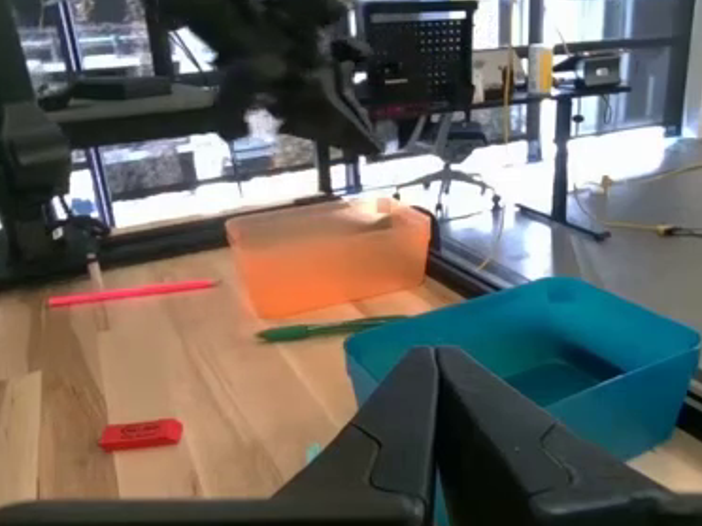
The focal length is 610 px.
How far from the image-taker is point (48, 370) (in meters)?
0.497

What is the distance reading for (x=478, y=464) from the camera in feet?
0.244

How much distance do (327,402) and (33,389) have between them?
229 millimetres

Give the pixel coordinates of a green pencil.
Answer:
[334, 328]

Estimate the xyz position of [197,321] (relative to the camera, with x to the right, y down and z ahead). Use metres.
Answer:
(-0.140, 0.053, 0.564)

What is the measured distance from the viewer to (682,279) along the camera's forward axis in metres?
2.612

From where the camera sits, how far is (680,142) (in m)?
4.738

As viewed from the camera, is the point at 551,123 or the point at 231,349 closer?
the point at 231,349

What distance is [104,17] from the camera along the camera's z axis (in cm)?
304.0

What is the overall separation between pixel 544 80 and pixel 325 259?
2645mm

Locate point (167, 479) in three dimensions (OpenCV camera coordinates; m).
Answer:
(-0.108, 0.128, 0.362)

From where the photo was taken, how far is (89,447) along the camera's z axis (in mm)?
396

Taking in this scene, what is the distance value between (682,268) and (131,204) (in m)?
2.990

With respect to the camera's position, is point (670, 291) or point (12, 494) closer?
point (12, 494)

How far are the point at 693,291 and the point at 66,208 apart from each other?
8.263 ft

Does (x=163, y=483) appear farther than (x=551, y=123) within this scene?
No

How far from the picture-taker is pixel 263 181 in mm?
3736

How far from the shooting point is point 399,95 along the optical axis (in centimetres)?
245.3
